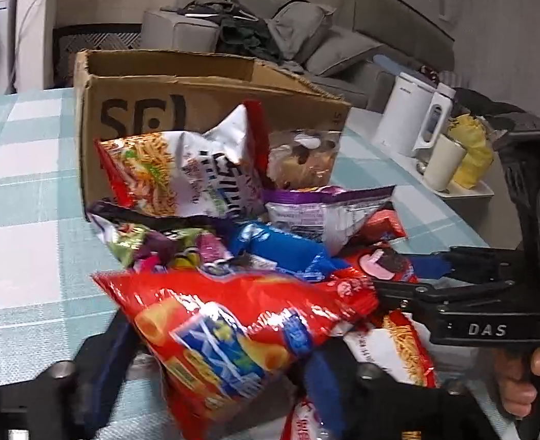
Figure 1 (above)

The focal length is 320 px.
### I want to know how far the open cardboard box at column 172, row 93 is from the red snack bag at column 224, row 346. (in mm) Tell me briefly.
Around 167 millimetres, point to point.

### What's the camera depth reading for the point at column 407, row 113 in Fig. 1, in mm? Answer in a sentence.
I'd say 1122 millimetres.

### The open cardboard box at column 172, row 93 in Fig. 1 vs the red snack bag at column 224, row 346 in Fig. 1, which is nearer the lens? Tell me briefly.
The red snack bag.

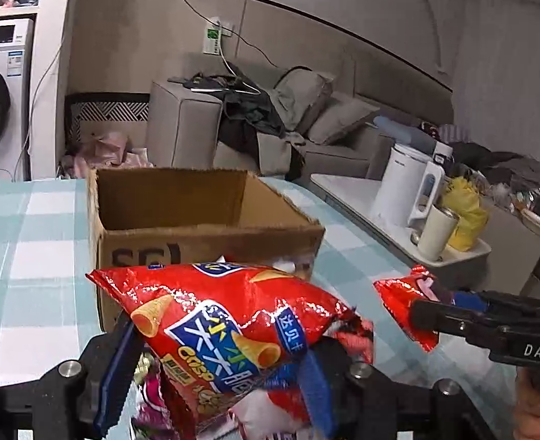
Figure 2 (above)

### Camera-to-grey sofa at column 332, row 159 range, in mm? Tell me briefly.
About 2315 millimetres.

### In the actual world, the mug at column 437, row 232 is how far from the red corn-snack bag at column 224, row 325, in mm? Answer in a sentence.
That's roughly 1090 millimetres.

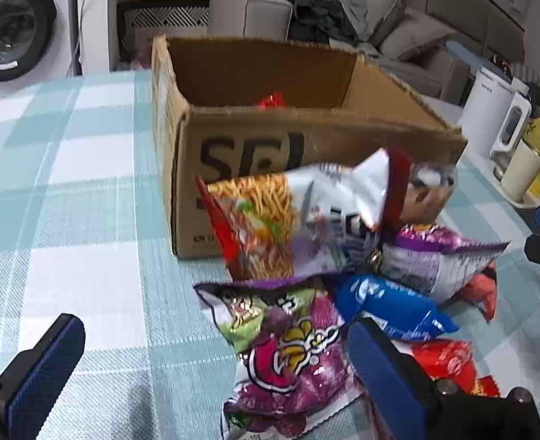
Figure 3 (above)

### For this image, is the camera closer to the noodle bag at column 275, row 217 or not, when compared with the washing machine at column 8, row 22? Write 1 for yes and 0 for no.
1

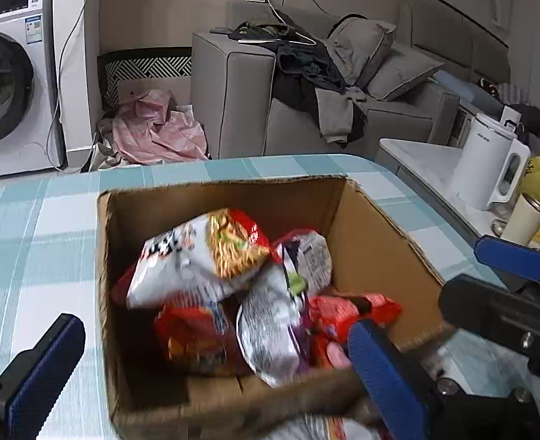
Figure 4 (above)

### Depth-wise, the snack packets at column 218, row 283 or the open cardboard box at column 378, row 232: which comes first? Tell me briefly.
Going with the snack packets.

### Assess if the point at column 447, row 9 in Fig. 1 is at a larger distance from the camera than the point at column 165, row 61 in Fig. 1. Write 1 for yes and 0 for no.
1

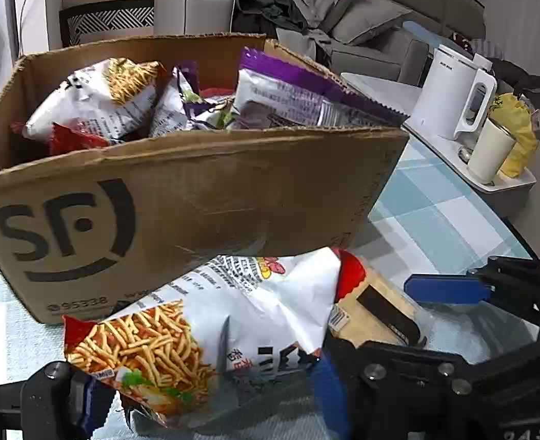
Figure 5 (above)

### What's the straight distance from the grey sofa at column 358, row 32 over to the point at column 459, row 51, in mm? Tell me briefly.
Just about 1534 millimetres.

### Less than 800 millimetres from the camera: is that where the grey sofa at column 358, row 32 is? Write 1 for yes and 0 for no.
0

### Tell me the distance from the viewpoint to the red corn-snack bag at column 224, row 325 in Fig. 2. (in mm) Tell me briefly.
Roughly 88 millimetres.

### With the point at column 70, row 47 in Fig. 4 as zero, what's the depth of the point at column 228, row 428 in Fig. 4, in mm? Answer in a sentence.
That's about -1115 millimetres.

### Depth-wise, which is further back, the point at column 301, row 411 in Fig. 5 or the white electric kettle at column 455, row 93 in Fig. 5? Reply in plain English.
Farther: the white electric kettle at column 455, row 93 in Fig. 5

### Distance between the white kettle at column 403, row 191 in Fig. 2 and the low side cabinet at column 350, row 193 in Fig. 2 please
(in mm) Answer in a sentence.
It comes to 334 millimetres.

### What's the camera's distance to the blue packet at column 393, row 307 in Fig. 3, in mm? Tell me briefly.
202 millimetres or so.

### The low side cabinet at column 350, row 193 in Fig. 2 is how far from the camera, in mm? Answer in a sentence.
I'd estimate 1518 millimetres.

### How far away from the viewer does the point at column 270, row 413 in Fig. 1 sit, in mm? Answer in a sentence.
That's 135 millimetres.

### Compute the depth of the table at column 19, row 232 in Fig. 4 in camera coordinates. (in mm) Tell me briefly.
Roughly 355 millimetres from the viewpoint.

